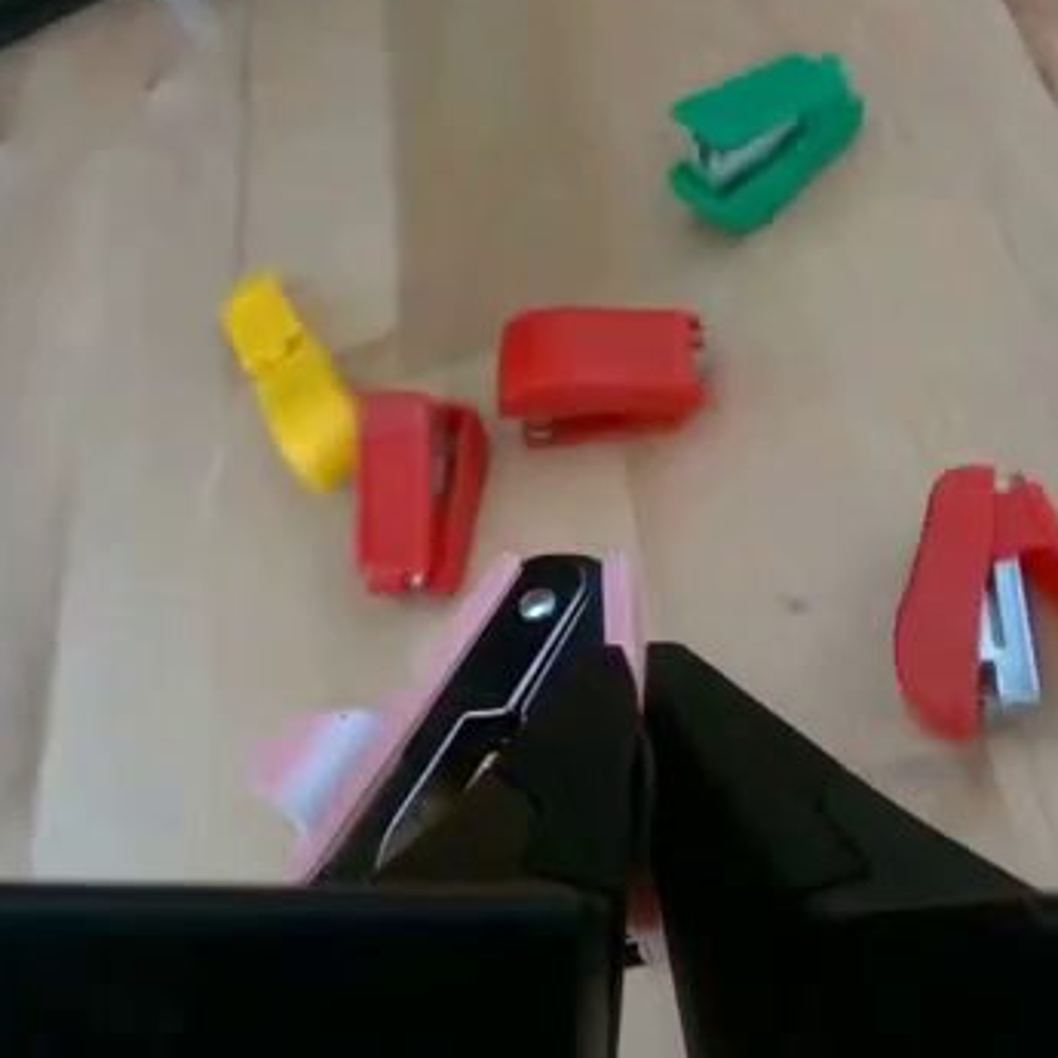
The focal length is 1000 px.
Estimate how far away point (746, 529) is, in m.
0.18
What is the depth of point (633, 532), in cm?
18.8
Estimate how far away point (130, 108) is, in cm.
31.2
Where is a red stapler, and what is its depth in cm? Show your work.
Position in the image: (995, 550)
Edges: (989, 468), (1028, 708)
Size in the image = √((1028 - 989)² + (708 - 468)²) = 243 px
Physical size ≈ 3.6 cm
Depth = focal length × physical size / size in the image = 1000 × 3.6 / 243 = 14.8 cm
